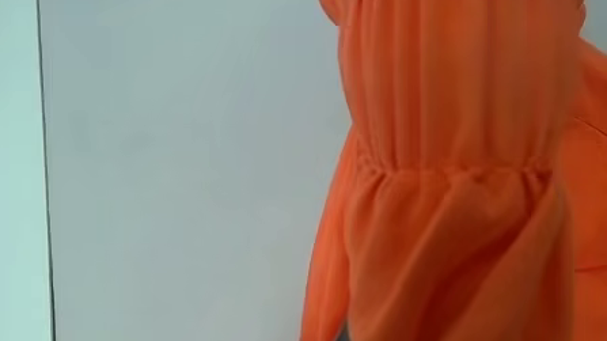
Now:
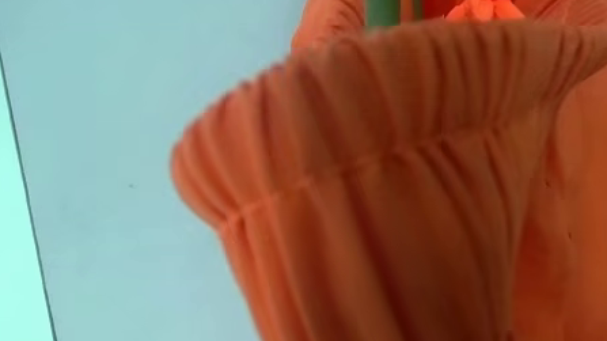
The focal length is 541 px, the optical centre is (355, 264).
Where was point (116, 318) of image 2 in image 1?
[116, 274]
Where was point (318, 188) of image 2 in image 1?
moved
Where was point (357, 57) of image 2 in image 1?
moved
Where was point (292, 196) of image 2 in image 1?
moved
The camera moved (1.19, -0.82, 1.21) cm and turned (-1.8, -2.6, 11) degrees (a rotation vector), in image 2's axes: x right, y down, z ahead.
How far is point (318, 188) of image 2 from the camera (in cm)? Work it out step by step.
In image 1: it moved, so can't triangulate
Depth by eye ≈ 6.9 cm
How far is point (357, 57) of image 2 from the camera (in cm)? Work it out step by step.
In image 1: it moved, so can't triangulate
Depth by eye ≈ 6.5 cm
